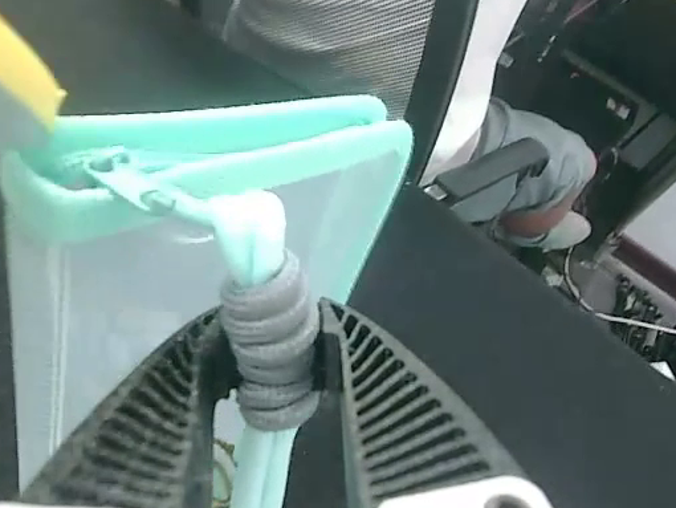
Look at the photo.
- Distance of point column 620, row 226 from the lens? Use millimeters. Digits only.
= 2131
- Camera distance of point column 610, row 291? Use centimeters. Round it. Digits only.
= 195
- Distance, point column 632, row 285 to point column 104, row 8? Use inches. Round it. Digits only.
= 75
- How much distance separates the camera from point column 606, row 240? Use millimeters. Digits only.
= 2132
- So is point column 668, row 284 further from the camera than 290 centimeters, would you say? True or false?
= False.
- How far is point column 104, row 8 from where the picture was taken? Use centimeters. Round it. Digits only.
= 53
